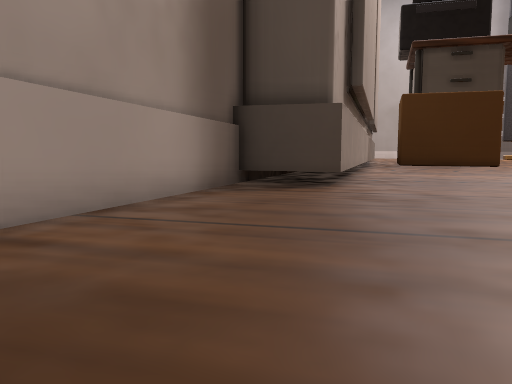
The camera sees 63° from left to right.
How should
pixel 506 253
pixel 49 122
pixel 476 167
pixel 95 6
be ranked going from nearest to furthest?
1. pixel 506 253
2. pixel 49 122
3. pixel 95 6
4. pixel 476 167

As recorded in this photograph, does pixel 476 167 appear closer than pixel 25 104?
No

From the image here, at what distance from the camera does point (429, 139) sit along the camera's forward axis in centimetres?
172.8

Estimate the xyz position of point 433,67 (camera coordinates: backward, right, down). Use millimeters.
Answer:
(-2599, 1100, -772)

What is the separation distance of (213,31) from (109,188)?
31.7 cm

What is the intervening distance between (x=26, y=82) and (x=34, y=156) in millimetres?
47

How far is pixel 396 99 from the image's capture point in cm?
520.3

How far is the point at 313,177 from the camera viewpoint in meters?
0.830

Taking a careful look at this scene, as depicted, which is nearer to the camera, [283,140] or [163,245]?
[163,245]

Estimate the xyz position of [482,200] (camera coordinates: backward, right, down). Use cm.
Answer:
(-42.4, 22.9, 0.9)

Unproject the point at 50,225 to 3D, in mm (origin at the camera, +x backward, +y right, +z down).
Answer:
(-263, -129, 21)

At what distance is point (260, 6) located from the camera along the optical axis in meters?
0.668

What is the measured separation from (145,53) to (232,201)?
6.68 inches

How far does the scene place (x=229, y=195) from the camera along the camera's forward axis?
1.511ft

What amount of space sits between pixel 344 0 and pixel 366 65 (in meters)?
0.205

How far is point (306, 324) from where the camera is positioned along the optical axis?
0.112m

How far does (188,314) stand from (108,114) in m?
0.267

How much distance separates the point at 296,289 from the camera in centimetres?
14.1

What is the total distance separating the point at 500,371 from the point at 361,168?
134.1 cm

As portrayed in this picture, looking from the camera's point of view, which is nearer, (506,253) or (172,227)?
(506,253)

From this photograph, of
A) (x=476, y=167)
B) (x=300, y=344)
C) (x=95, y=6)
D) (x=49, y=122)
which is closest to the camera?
(x=300, y=344)

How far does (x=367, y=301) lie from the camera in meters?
0.130

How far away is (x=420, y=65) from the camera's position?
260.8cm
